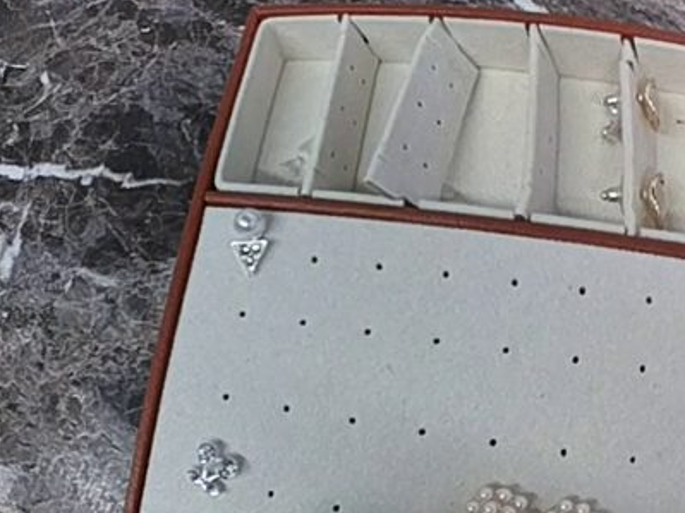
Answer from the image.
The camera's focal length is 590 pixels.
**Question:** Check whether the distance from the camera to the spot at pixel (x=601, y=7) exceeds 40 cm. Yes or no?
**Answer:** no

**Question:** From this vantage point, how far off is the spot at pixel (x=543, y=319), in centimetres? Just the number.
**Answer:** 11.5

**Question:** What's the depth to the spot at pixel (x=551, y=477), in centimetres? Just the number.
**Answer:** 10.4

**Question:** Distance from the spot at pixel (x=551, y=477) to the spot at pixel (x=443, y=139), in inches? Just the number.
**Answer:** 3.3

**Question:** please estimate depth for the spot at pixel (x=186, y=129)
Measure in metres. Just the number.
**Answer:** 0.178

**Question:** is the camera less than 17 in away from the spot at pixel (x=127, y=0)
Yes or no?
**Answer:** yes

